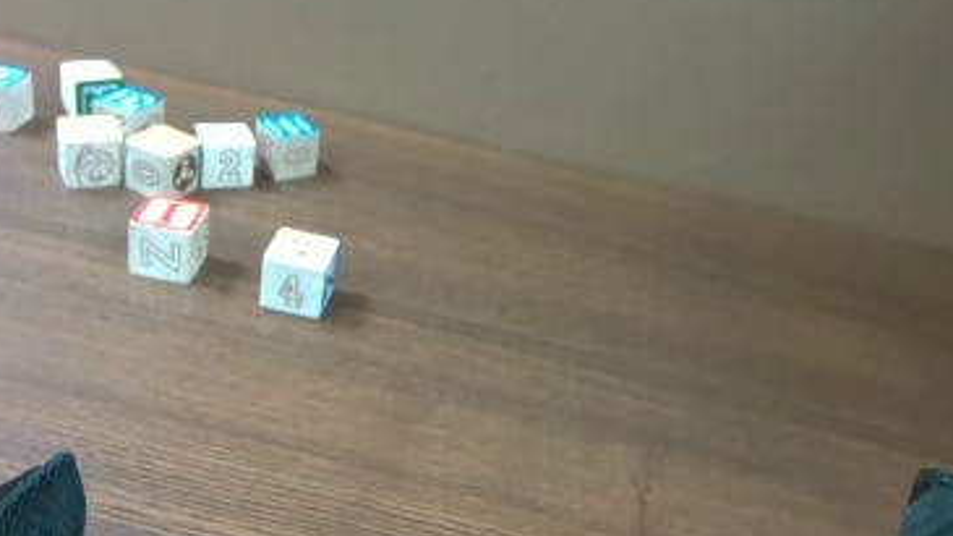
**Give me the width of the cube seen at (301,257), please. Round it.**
4 cm.

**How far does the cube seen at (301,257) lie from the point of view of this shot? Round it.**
40 cm.

